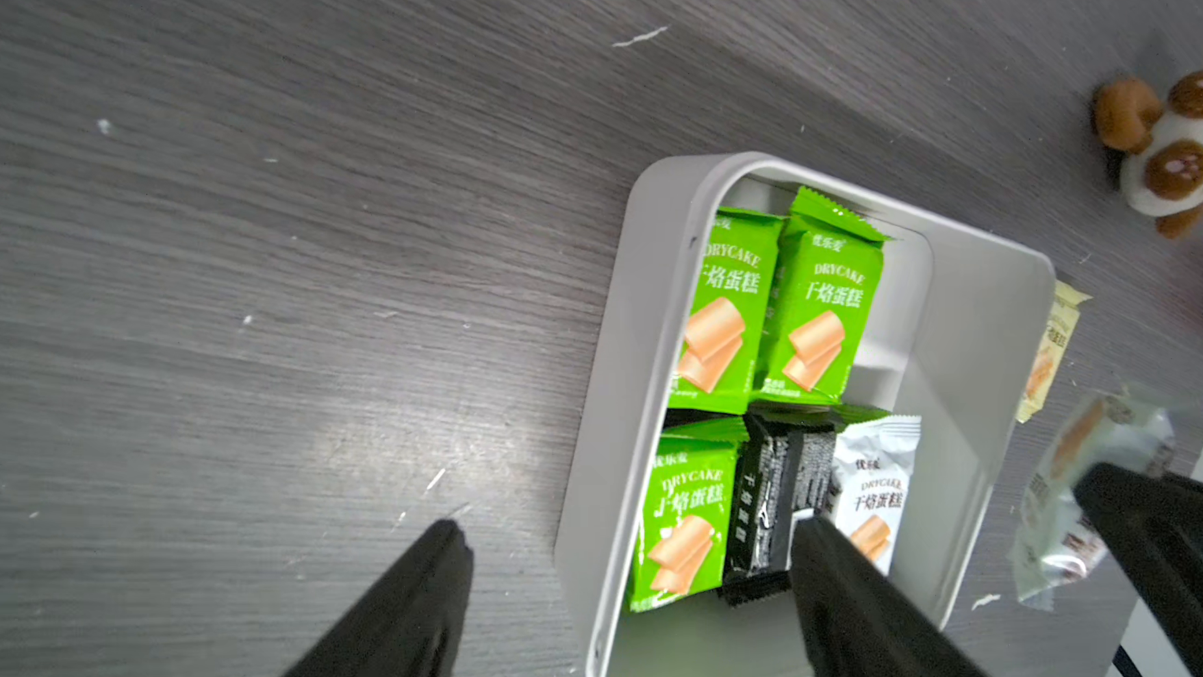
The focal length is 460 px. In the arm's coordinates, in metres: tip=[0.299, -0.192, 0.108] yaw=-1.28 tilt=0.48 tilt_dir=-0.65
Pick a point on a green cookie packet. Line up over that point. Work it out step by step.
Green cookie packet: at (680, 551)
Where the gripper would land: (520, 385)
Gap right in the image ≈ 0.049 m
Gap up in the image ≈ -0.055 m
Image right, in the arm's axes = (cos(yaw), sin(yaw)) = (cos(-1.28), sin(-1.28)) = (0.287, -0.958)
Image up, in the arm's axes = (-sin(yaw), cos(yaw)) = (0.958, 0.287)
Move = gap right × image right + gap up × image up = 0.049 × (0.287, -0.958) + (-0.055) × (0.958, 0.287) = (-0.039, -0.063) m
New position = tip + move = (0.299, -0.192) + (-0.039, -0.063) = (0.260, -0.255) m
Length of the move = √((-0.039)² + (-0.063)²) = 0.074 m
Already lined up (within 0.02 m)? 0.074 ≥ 0.02, so no
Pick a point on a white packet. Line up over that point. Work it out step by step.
White packet: at (876, 446)
Where the gripper would land: (520, 385)
Gap right in the image ≈ 0.158 m
Gap up in the image ≈ -0.041 m
Image right, in the arm's axes = (cos(yaw), sin(yaw)) = (cos(-1.28), sin(-1.28)) = (0.287, -0.958)
Image up, in the arm's axes = (-sin(yaw), cos(yaw)) = (0.958, 0.287)
Move = gap right × image right + gap up × image up = 0.158 × (0.287, -0.958) + (-0.041) × (0.958, 0.287) = (0.006, -0.163) m
New position = tip + move = (0.299, -0.192) + (0.006, -0.163) = (0.305, -0.355) m
Length of the move = √(0.006² + (-0.163)²) = 0.163 m
Already lined up (within 0.02 m)? 0.163 ≥ 0.02, so no
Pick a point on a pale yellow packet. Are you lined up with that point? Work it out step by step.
Pale yellow packet: at (1068, 306)
Where the gripper would land: (520, 385)
Gap right in the image ≈ 0.338 m
Gap up in the image ≈ 0.002 m
Image right, in the arm's axes = (cos(yaw), sin(yaw)) = (cos(-1.28), sin(-1.28)) = (0.287, -0.958)
Image up, in the arm's axes = (-sin(yaw), cos(yaw)) = (0.958, 0.287)
Move = gap right × image right + gap up × image up = 0.338 × (0.287, -0.958) + 0.002 × (0.958, 0.287) = (0.099, -0.323) m
New position = tip + move = (0.299, -0.192) + (0.099, -0.323) = (0.398, -0.515) m
Length of the move = √(0.099² + (-0.323)²) = 0.338 m
Lined up (within 0.02 m)? 0.338 ≥ 0.02, so no
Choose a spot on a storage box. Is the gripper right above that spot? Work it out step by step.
Storage box: at (963, 300)
Where the gripper would land: (520, 385)
Gap right in the image ≈ 0.218 m
Gap up in the image ≈ 0.018 m
Image right, in the arm's axes = (cos(yaw), sin(yaw)) = (cos(-1.28), sin(-1.28)) = (0.287, -0.958)
Image up, in the arm's axes = (-sin(yaw), cos(yaw)) = (0.958, 0.287)
Move = gap right × image right + gap up × image up = 0.218 × (0.287, -0.958) + 0.018 × (0.958, 0.287) = (0.080, -0.204) m
New position = tip + move = (0.299, -0.192) + (0.080, -0.204) = (0.379, -0.396) m
Length of the move = √(0.080² + (-0.204)²) = 0.219 m
Lined up (within 0.02 m)? 0.219 ≥ 0.02, so no
